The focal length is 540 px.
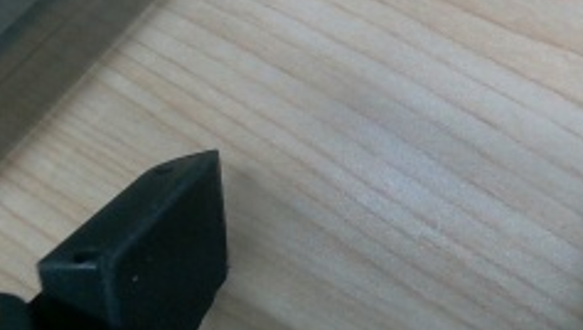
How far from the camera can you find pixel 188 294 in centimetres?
8.1

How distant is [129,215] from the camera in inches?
2.90

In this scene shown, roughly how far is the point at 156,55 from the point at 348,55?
1.77 inches

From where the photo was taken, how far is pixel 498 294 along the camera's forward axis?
94 mm

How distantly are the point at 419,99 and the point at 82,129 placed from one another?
2.90 inches

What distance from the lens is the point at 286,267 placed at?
0.337 ft

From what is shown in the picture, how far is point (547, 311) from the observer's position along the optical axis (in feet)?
0.297

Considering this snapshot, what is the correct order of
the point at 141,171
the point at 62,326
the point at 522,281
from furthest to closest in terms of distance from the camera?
1. the point at 141,171
2. the point at 522,281
3. the point at 62,326

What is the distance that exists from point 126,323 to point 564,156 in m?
0.087

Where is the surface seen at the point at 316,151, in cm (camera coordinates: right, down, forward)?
(0.6, -0.3, 11.3)

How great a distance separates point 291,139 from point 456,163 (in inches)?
1.39

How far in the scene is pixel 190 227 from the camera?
0.270 ft

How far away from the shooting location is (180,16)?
0.136 meters

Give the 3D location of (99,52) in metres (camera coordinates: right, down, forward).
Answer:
(-0.044, -0.026, 0.134)

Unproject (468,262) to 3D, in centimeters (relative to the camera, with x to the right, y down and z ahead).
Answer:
(3.4, 1.8, 9.7)

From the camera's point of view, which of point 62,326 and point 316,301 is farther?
point 316,301

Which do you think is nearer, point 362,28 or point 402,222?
point 402,222

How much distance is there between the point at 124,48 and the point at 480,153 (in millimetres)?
87

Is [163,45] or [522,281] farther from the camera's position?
[163,45]

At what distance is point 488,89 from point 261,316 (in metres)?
0.067

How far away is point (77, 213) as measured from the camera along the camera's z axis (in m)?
0.115

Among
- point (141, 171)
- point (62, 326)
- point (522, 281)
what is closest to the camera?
point (62, 326)

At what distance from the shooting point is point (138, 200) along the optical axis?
0.078 meters
